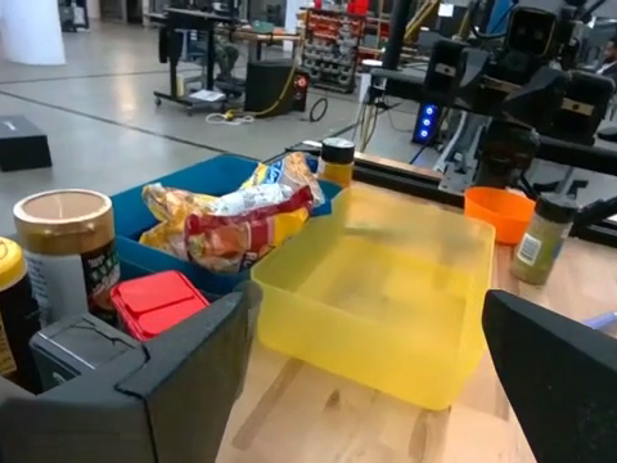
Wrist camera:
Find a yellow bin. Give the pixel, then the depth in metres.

(379, 305), 0.42 m

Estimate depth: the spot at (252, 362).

Roughly 0.34 m.

